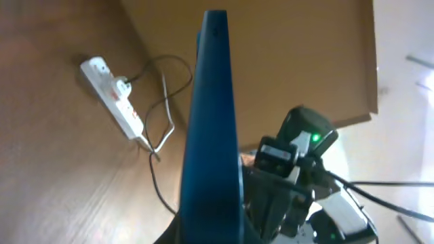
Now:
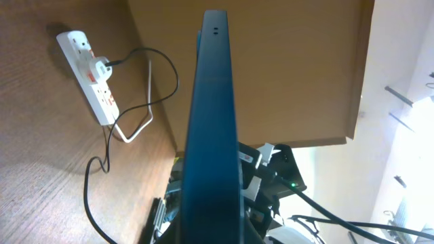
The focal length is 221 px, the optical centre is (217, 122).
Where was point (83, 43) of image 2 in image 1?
[103, 67]
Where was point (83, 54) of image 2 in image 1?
[104, 77]
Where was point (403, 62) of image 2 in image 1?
[422, 26]
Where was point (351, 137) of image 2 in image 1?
[375, 112]
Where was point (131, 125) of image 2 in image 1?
[156, 136]
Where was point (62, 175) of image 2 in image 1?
[103, 187]
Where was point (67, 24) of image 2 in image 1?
[87, 53]
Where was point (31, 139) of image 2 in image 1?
[74, 158]
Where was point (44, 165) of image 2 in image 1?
[88, 179]
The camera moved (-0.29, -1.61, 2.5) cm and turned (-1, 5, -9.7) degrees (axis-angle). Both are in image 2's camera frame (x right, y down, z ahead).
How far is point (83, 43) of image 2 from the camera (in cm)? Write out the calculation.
Match in image 1: (103, 67)
Lens distortion: small
Corrected for the turn = (103, 67) rotated by (1, -5, 9.7) degrees = (89, 39)
Disparity in x = 89 - 83 = 6 px, too small to triangulate
Estimated depth ~ 45.1 cm
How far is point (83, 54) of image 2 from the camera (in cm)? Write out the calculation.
Match in image 1: (104, 77)
Lens distortion: small
Corrected for the turn = (104, 77) rotated by (1, -5, 9.7) degrees = (88, 50)
Disparity in x = 88 - 83 = 5 px, too small to triangulate
Estimated depth ~ 44.7 cm
